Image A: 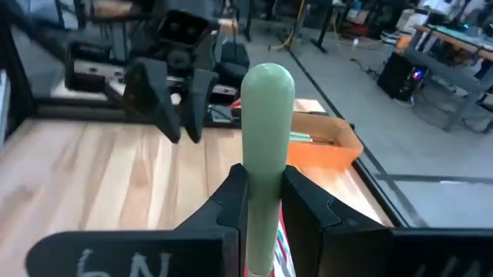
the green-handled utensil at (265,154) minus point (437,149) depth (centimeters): -227
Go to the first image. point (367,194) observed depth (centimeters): 53
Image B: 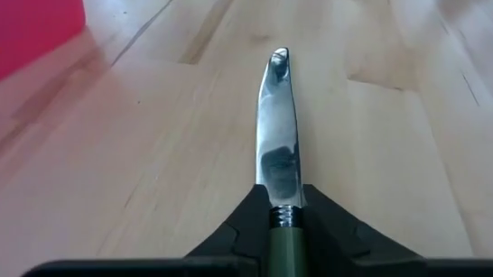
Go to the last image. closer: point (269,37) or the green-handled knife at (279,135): green-handled knife at (279,135)
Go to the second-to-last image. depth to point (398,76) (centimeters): 308
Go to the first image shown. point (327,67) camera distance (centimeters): 364
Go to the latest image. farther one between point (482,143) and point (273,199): point (482,143)
